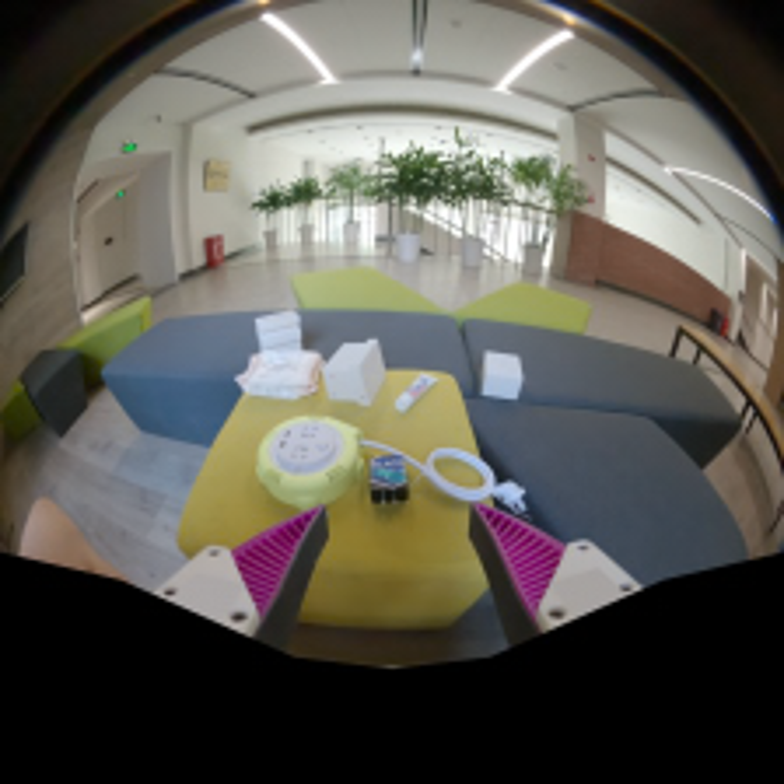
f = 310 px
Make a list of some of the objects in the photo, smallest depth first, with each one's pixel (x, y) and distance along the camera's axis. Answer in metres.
- wooden table: [411, 565]; 0.299 m
- round yellow power strip: [306, 463]; 0.354 m
- white box: [355, 372]; 0.489 m
- dark gray sofa: [610, 446]; 0.496 m
- white tube: [421, 383]; 0.555 m
- white box: [502, 372]; 0.614 m
- green potted plant: [411, 180]; 3.196 m
- green potted plant: [547, 190]; 3.211 m
- green potted plant: [477, 187]; 3.226 m
- red fire extinguisher box: [215, 246]; 4.186 m
- green potted plant: [306, 190]; 4.945 m
- green potted plant: [348, 183]; 4.977 m
- green potted plant: [271, 201]; 4.994 m

